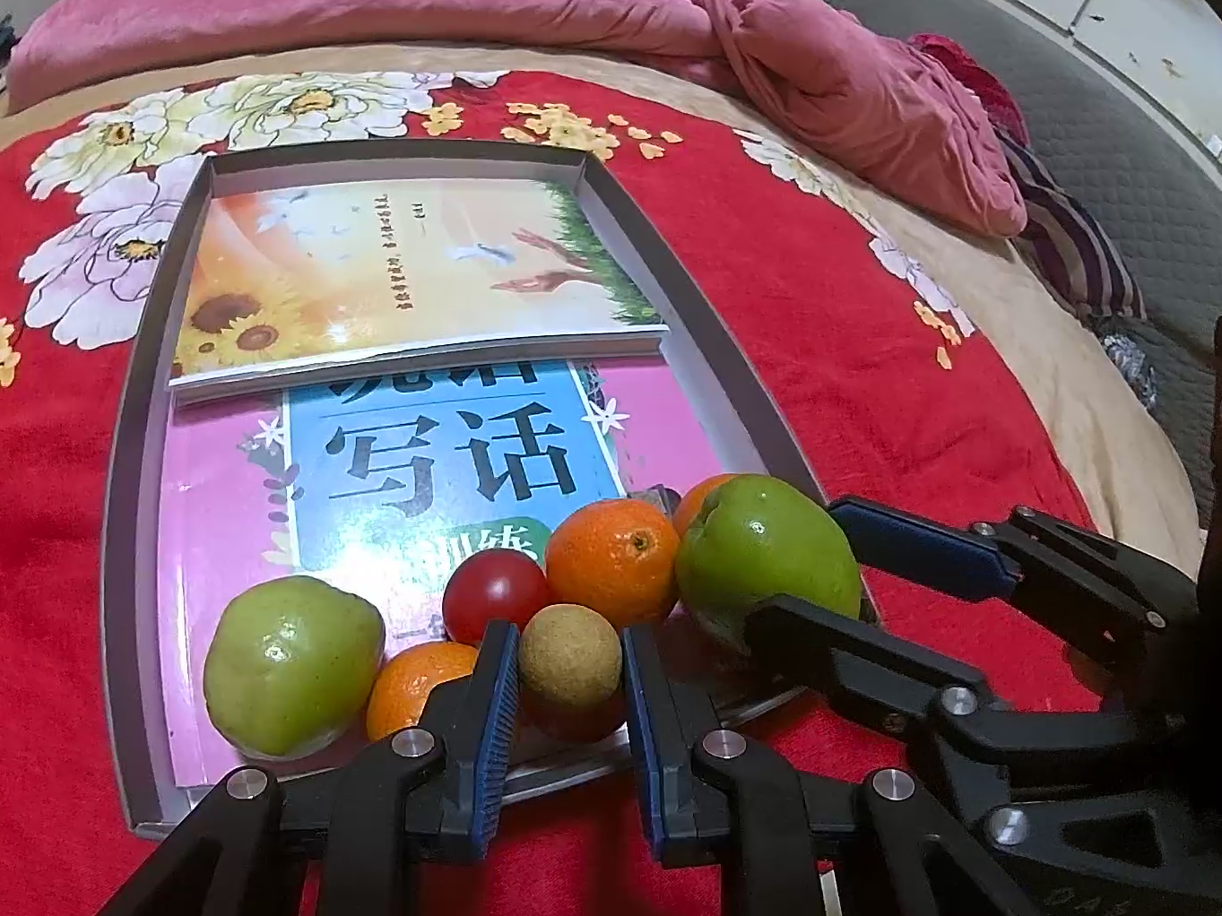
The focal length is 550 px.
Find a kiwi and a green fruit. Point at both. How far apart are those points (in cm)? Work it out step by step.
Kiwi: at (568, 656), depth: about 11.1 cm
Green fruit: at (295, 652), depth: about 10.7 cm
Offset across the image: about 6.0 cm
Depth offset = 11.1 - 10.7 = 0.4 cm
Straight-line distance = sqrt(offset across the image^2 + depth offset^2) = sqrt(6.0^2 + 0.4^2) = 6.0 cm
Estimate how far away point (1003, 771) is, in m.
0.067
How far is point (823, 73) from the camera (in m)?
0.441
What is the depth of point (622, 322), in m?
0.230
